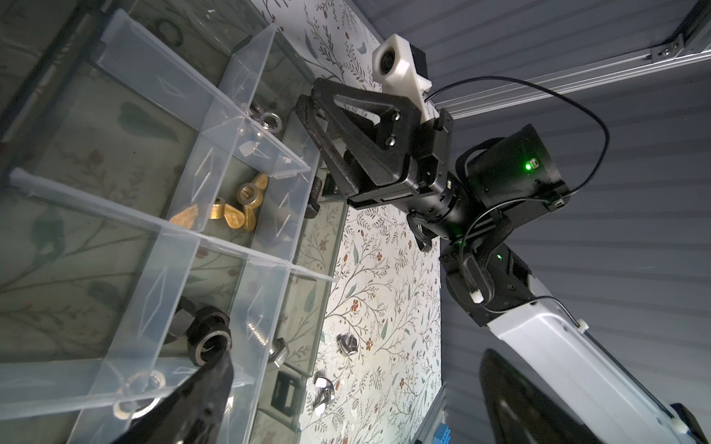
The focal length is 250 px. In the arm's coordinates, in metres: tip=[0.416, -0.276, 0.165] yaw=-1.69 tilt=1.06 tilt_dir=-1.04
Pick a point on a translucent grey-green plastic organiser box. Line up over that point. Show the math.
Translucent grey-green plastic organiser box: at (85, 386)
Spot straight below the gripper: (199, 316)
Error right in the picture: about -0.053 m
Error up in the picture: about -0.015 m
Picture right, in the arm's axes = (cos(yaw), sin(yaw)) = (cos(-1.69), sin(-1.69)) = (-0.119, -0.993)
Picture up, in the arm's axes = (-sin(yaw), cos(yaw)) = (0.993, -0.119)
Move = error right * picture right + error up * picture up = -0.053 * (-0.119, -0.993) + (-0.015) * (0.993, -0.119) = (-0.009, 0.054) m
New position = tip + move = (0.416, -0.276) + (-0.009, 0.054) = (0.407, -0.222) m
Length of the move = sqrt((-0.009)^2 + 0.054^2) = 0.055 m
Lined up already (within 0.02 m)? 0.055 >= 0.02, so no
